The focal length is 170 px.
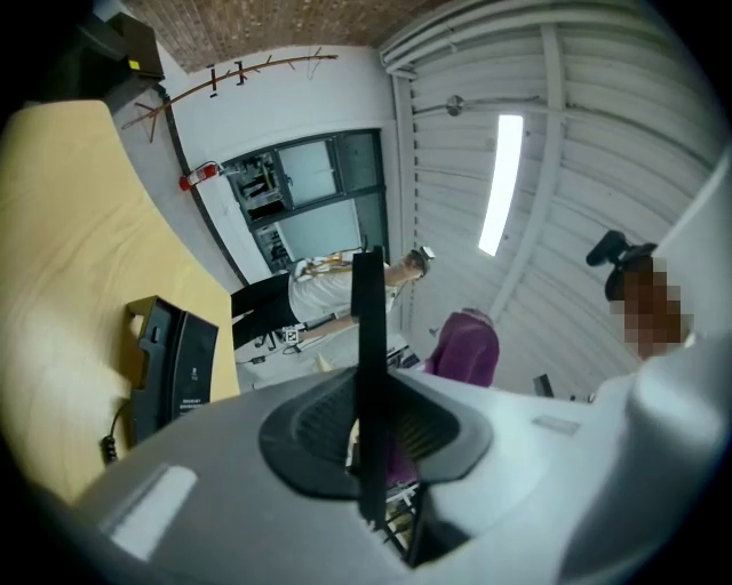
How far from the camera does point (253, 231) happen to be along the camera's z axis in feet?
6.763

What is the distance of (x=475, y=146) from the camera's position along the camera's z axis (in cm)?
131.9

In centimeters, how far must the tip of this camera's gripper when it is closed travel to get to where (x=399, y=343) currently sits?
558.8

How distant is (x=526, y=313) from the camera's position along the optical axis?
4.992ft

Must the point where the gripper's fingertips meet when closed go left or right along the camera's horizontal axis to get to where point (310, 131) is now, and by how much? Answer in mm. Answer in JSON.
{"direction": "left", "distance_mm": 672}

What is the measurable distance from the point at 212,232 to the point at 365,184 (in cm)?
228.5

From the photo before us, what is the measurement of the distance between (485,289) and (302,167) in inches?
114.03

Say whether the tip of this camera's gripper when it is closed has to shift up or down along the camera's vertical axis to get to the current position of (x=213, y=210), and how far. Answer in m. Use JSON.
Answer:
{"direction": "up", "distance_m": 0.951}

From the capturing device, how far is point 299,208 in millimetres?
2172

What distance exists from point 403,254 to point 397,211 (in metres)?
0.778

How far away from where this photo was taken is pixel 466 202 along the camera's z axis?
5.839ft

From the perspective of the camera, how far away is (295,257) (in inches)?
102.79

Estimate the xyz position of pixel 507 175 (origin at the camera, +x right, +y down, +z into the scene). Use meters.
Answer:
(1.064, -0.848, 0.955)

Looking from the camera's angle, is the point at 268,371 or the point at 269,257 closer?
the point at 268,371

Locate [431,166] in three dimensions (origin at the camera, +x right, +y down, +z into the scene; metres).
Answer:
(0.865, -1.618, 1.954)

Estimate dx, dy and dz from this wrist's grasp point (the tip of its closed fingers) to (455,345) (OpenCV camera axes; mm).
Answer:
(66, -4, 21)

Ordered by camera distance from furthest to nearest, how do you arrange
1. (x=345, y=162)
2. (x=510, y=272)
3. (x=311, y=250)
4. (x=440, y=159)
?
(x=311, y=250)
(x=345, y=162)
(x=440, y=159)
(x=510, y=272)

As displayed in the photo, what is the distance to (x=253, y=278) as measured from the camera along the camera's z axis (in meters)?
2.306

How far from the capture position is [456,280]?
2433 millimetres

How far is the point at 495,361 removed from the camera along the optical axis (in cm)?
12.5

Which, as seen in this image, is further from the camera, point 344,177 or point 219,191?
point 344,177

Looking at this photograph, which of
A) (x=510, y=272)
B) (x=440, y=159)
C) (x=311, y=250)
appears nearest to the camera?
(x=510, y=272)

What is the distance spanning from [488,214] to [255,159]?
2.642 metres

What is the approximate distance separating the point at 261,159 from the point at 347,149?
117.2cm

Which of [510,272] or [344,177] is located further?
[344,177]

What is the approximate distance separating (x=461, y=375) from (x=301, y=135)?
245.6 centimetres

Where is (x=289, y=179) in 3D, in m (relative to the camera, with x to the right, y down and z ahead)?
(-1.019, -1.412, 1.950)
